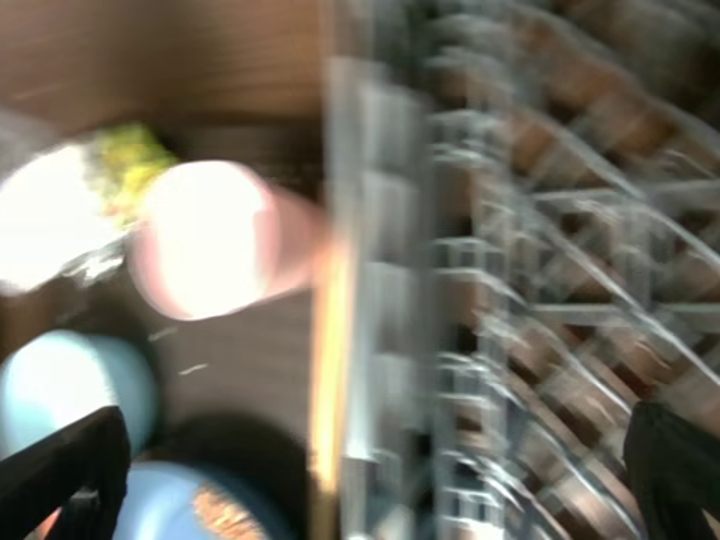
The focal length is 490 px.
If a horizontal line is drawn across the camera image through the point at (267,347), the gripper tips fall below it.
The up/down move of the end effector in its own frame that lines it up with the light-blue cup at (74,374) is 15.9 cm down.
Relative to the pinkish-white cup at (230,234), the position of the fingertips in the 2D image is lower.
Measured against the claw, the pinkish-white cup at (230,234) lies left.
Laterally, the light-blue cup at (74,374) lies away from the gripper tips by 23.8 cm left.
